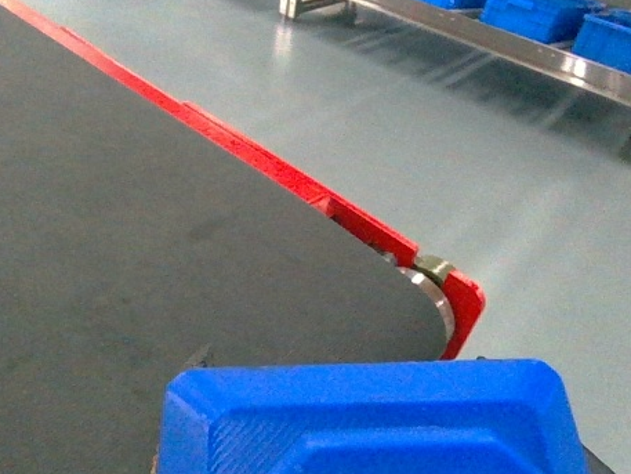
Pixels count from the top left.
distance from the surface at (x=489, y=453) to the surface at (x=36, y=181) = 50.7 centimeters.
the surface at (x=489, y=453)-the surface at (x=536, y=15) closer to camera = The surface at (x=489, y=453).
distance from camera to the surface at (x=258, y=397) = 6.5 centimeters.
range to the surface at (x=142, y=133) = 57.5 centimeters.
